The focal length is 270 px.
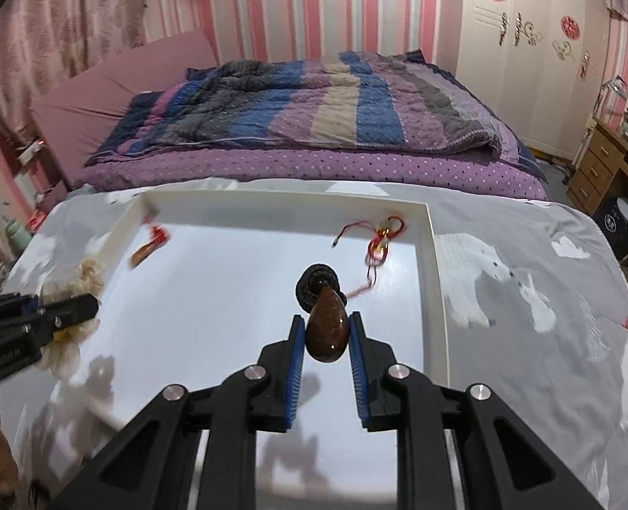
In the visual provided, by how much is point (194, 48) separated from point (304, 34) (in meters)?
1.04

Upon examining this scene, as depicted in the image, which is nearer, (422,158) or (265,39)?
(422,158)

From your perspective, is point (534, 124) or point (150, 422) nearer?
point (150, 422)

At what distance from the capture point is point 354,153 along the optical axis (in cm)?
83.9

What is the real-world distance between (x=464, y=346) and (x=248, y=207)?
0.788ft

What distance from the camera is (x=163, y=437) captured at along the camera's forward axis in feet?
0.15

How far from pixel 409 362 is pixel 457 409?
0.425ft

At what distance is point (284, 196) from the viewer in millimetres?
258

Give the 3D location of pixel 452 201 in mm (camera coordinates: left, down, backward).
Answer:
(-163, -63, -286)

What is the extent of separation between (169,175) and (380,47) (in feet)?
7.29

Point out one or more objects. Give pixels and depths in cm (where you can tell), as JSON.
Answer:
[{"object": "hair clip", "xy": [148, 245], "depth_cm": 26.2}, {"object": "coiled black hair tie", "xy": [317, 284]}, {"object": "bed", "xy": [324, 107], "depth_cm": 100.7}, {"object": "red cord charm", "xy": [381, 238]}, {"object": "brown teardrop clip", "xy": [328, 331], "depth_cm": 11.1}, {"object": "scrunchie", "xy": [80, 283]}]

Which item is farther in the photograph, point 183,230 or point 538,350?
point 183,230

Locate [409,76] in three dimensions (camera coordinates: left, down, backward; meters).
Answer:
(-0.601, -1.149, -1.390)

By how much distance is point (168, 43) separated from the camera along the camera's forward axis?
57.99 inches

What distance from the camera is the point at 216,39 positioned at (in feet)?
6.42

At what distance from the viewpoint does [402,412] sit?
6.2cm

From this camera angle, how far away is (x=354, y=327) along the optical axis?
10.8cm

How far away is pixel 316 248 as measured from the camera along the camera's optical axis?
10.00 inches
